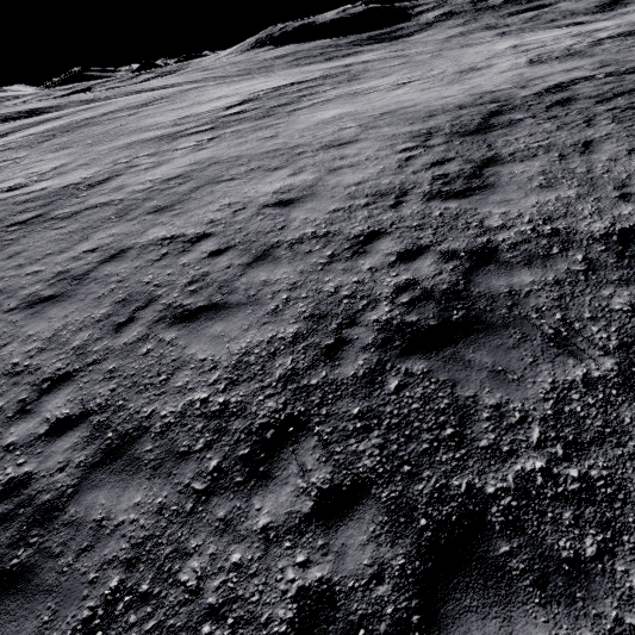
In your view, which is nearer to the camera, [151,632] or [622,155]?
[151,632]

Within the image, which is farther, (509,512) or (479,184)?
(479,184)

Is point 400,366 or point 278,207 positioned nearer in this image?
point 400,366

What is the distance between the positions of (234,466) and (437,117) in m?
12.6

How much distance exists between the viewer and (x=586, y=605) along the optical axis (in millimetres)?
2996

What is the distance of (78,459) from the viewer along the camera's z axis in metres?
5.18

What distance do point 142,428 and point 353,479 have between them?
9.62ft

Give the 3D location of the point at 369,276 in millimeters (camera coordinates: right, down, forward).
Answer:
(898, -697, 6371)

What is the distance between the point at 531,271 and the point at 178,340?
5.68 metres

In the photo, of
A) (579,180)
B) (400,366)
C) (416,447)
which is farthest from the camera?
(579,180)

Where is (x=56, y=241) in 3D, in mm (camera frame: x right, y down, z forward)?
(-7396, -2207, 11221)

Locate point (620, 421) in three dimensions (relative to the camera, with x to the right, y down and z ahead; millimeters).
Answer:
(3131, 1065, 3819)

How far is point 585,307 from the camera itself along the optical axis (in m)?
4.86

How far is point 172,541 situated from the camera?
415 cm

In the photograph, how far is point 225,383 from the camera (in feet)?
17.9

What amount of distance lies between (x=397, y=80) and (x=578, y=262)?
20.1m

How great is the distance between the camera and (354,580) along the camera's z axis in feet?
11.5

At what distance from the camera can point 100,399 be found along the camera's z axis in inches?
231

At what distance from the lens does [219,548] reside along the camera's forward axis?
3.98 meters

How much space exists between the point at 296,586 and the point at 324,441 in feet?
4.49

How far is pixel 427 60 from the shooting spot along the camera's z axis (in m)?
26.6

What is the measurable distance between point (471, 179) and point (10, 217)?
1607cm

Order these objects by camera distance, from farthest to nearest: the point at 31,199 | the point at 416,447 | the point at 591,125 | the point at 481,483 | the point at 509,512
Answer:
1. the point at 31,199
2. the point at 591,125
3. the point at 416,447
4. the point at 481,483
5. the point at 509,512
